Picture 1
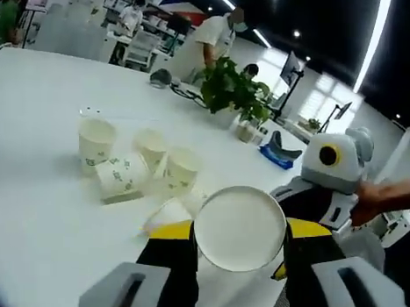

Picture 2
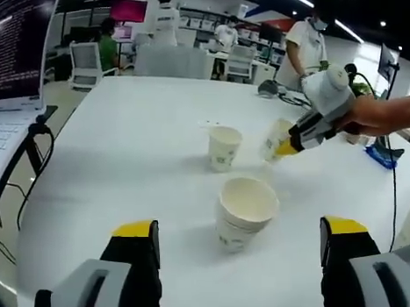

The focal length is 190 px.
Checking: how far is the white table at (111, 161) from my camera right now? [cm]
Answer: About 40cm.
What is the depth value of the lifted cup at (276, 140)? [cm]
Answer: About 35cm.
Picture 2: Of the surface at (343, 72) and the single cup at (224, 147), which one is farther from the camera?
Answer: The single cup at (224, 147).
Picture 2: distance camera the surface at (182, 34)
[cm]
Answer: About 253cm.
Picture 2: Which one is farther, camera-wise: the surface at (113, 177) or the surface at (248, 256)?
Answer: The surface at (113, 177).
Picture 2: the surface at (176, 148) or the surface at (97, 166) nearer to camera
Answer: The surface at (97, 166).
